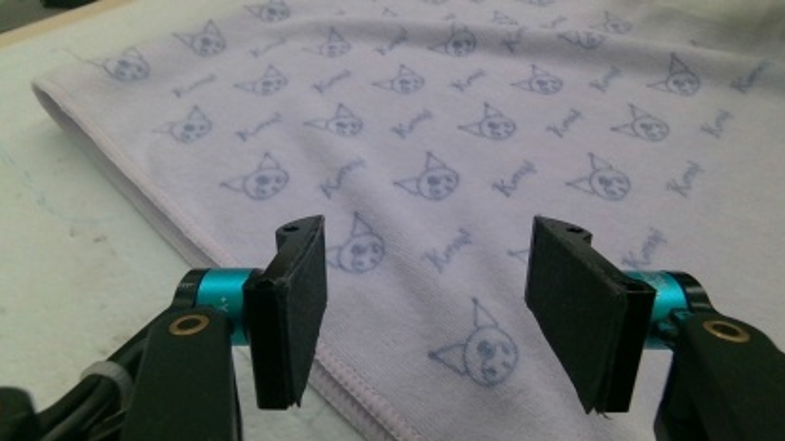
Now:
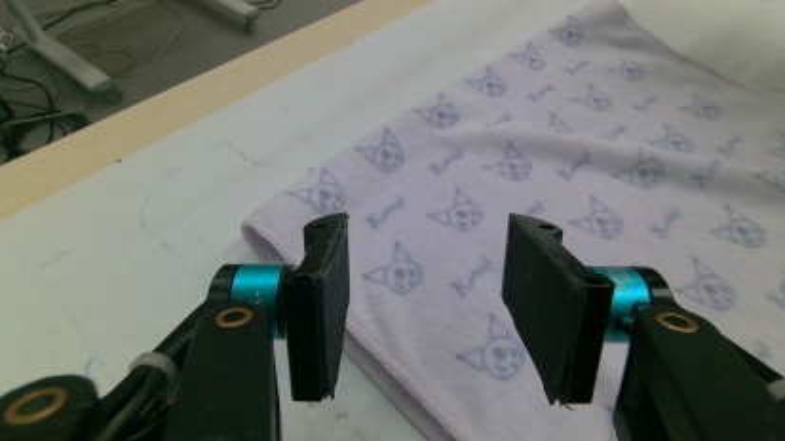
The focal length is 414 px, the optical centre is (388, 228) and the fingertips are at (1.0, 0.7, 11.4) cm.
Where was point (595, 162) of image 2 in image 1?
[413, 39]
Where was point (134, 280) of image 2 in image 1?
out of view
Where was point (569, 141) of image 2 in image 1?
[387, 22]
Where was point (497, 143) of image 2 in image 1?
[320, 30]
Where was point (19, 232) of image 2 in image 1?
out of view
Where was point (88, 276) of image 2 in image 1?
out of view
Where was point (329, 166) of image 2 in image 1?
[139, 44]
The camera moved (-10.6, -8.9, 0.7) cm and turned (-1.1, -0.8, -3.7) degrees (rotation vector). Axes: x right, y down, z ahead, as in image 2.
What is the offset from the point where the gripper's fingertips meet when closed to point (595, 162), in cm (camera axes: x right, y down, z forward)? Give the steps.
In image 1: (413, 39)
Lens distortion: small
Corrected for the turn = (413, 39) rotated by (1.1, 0.8, 3.7) degrees = (432, 31)
Shift in x = 432 - 595 = -163 px
Pixels from centre = 432 - 388 = 44 px
Depth = (focal length * move right - pixels from centre * move ahead) / shift = (414 * (-10.6) - 44 * 0.7) / (-163) = (-4388.4 - 30.8) / (-163) = -4419.2 / (-163) = 27.1 cm
Right of the camera: about 13.7 cm
Down from the camera: about -4.3 cm
Offset = (right, down, depth) - fingertips = (13.7, -4.3, 27.1) - (1.0, 0.7, 11.4) = (12.7, -5.0, 15.7) cm
If I closed now, would that point be between the fingertips? no
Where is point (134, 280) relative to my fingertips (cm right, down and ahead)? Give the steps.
In image 1: out of view, so can't triangulate
Estimated depth: about 20.9 cm
Right of the camera: about -13.0 cm
Down from the camera: about 2.7 cm
Offset = (right, down, depth) - fingertips = (-13.0, 2.7, 20.9) - (1.0, 0.7, 11.4) = (-14.0, 2.0, 9.5) cm
If I closed now, would that point be between the fingertips? no
